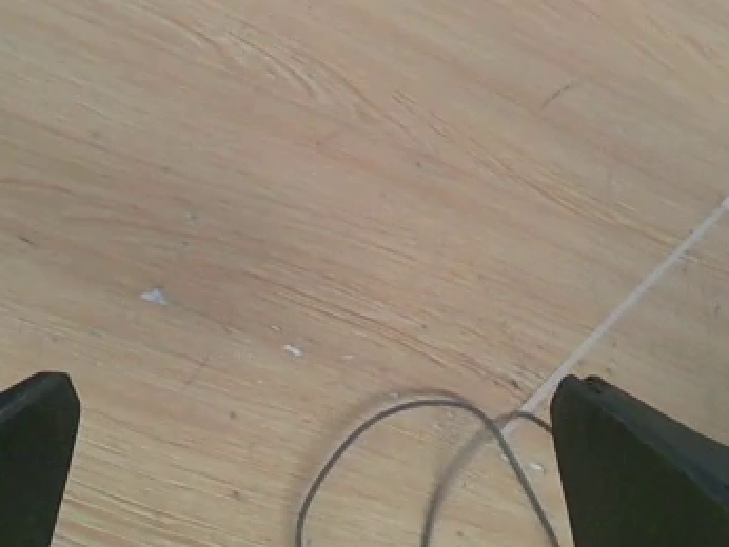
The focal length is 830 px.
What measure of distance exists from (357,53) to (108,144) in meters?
0.153

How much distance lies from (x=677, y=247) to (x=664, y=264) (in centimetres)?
1.7

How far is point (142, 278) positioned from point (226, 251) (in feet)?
0.139

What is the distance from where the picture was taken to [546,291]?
44.5 cm

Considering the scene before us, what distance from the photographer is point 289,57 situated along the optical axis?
44.1 centimetres

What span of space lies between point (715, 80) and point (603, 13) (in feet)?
0.294

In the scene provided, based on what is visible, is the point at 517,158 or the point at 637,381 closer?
the point at 637,381

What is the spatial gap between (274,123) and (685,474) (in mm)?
350

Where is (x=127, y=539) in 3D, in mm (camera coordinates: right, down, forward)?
(-94, 105, 317)

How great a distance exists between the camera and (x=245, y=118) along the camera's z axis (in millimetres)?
416

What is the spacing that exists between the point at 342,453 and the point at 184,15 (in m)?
0.238

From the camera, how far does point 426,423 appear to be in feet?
1.270

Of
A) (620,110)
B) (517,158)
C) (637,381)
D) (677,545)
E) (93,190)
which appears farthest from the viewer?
(620,110)

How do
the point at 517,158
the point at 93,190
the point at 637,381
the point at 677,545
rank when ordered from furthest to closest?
1. the point at 517,158
2. the point at 637,381
3. the point at 93,190
4. the point at 677,545

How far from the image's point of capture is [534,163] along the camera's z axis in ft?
1.570

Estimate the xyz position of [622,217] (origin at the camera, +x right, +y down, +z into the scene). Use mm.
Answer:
(147, -32, 488)

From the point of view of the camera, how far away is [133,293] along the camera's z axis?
35.8cm

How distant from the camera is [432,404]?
1.241 feet

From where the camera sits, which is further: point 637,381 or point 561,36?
point 561,36

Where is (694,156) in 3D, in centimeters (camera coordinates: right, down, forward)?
(20.5, -7.3, 53.2)

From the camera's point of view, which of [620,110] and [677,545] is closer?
[677,545]

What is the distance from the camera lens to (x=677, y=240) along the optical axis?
497mm

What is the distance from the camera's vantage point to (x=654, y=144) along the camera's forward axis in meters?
0.523
